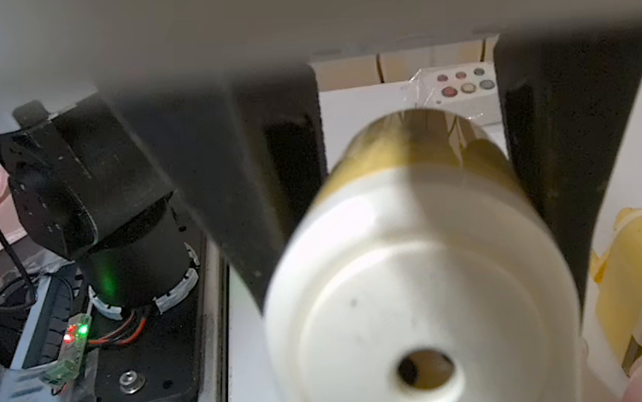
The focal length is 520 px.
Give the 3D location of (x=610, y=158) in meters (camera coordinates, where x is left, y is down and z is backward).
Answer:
(-0.048, -0.007, -0.079)

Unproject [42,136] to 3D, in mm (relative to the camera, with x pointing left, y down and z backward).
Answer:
(138, -29, -327)

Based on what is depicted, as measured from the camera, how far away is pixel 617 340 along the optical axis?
0.984 feet

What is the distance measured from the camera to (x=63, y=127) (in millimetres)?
336

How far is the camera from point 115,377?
1.194 ft

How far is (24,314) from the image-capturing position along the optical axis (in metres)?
0.430

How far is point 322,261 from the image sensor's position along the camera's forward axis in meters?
0.071

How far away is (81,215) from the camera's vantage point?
1.152ft

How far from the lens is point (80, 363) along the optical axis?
37.2 centimetres

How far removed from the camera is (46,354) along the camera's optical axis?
397 millimetres

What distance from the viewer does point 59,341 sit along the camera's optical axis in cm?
40.2
